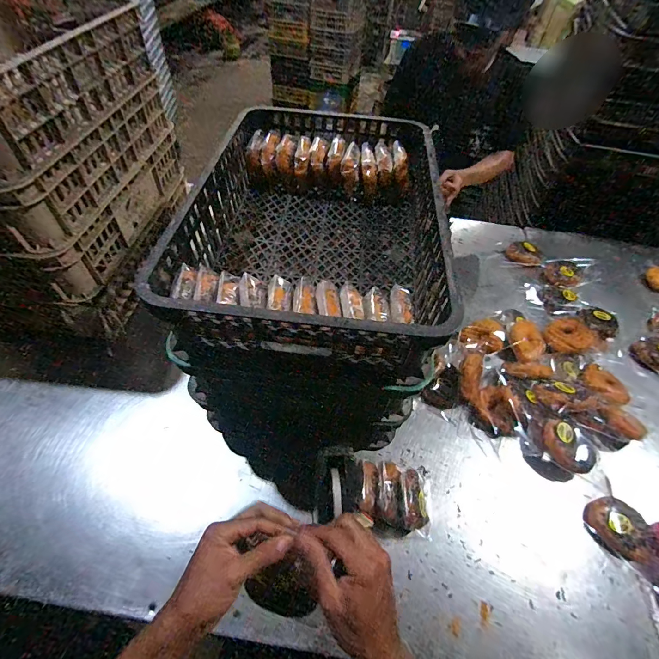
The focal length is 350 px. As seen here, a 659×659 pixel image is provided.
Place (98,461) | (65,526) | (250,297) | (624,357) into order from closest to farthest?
(250,297)
(65,526)
(98,461)
(624,357)

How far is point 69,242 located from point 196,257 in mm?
291

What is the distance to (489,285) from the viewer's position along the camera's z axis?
3.444 feet

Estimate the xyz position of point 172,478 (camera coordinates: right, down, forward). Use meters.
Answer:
(-0.307, 0.290, 0.681)

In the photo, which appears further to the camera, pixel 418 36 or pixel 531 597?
pixel 418 36

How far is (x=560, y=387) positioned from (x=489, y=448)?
0.671ft

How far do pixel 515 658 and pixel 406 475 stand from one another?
0.30 m

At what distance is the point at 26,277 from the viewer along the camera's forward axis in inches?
26.75

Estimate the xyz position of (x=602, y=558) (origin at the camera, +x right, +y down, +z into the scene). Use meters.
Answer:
(0.477, 0.399, 0.607)

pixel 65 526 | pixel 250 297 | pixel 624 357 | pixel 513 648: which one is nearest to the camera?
pixel 250 297

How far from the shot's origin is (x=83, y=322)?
0.79 metres

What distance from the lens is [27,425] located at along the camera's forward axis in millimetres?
713

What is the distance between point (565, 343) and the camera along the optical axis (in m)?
0.86

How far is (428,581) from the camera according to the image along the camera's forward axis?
59.6 centimetres

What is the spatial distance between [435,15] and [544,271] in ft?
2.47

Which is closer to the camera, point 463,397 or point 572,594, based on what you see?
point 572,594

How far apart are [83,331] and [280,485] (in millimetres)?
572

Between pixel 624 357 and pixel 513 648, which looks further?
pixel 624 357

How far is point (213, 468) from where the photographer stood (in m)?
0.69

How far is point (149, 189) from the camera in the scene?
0.89m

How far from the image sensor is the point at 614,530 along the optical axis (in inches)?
24.84

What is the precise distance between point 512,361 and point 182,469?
762mm

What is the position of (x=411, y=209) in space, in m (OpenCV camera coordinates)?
(0.179, -0.262, 0.760)
